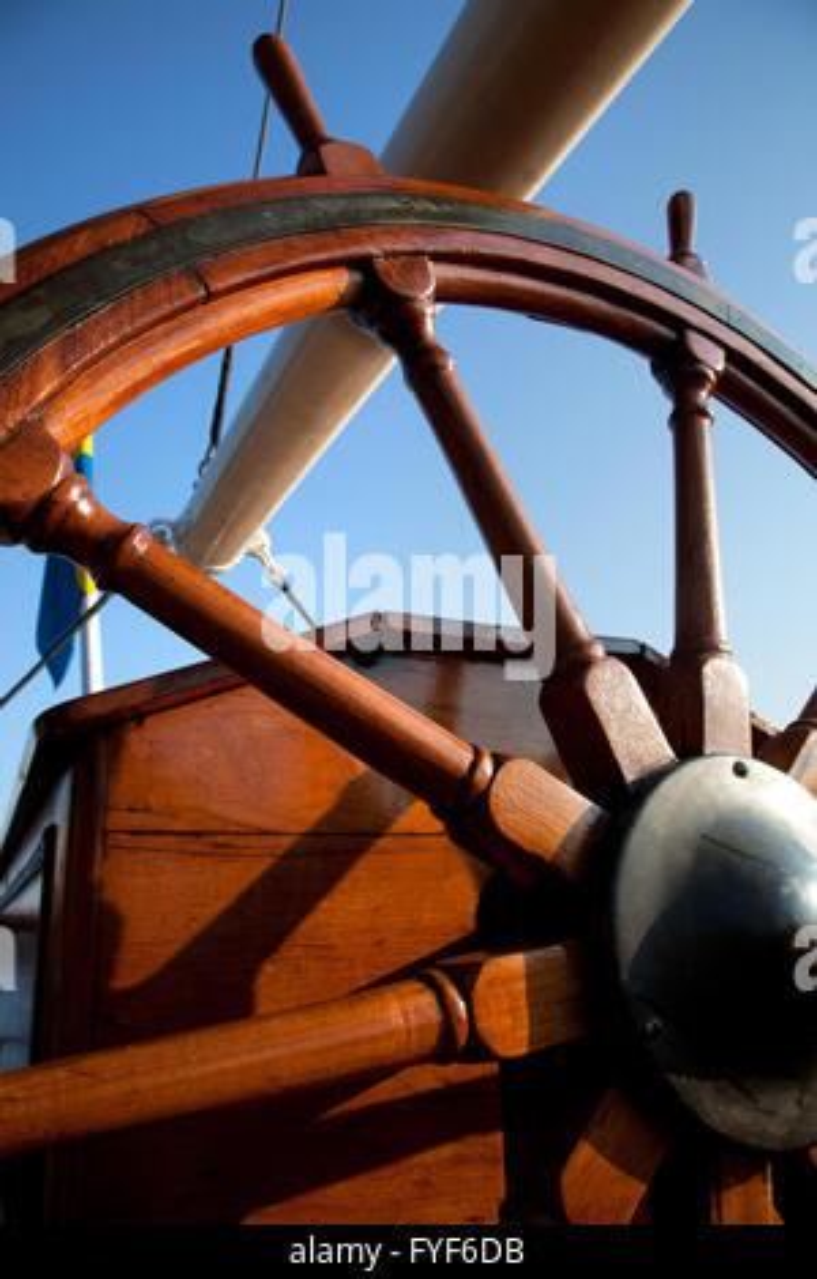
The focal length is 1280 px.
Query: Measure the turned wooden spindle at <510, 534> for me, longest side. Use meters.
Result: 0.376
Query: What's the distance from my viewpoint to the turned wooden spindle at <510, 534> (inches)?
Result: 33.3
